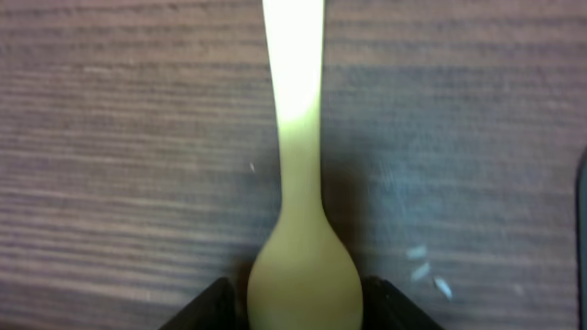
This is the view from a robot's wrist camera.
Estimate the left/right move needed to align the gripper with the pale yellow spoon at (304,289). Right by 0.1 centimetres
i need the depth for the pale yellow spoon at (304,289) 8.6 centimetres
